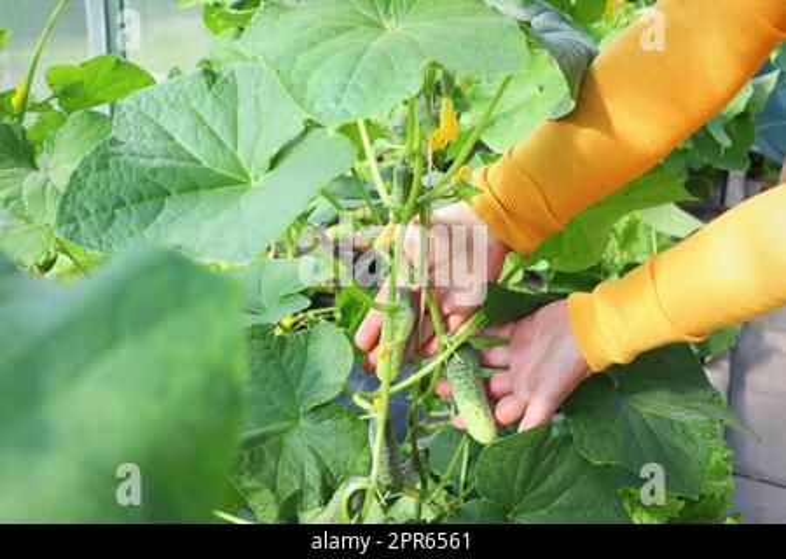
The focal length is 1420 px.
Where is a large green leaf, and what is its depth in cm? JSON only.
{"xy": [201, 166], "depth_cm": 114.7}
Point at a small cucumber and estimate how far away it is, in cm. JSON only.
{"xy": [470, 393], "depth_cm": 130.2}
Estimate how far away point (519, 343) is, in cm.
144.7
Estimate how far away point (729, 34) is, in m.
1.348
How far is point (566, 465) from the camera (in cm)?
139.9
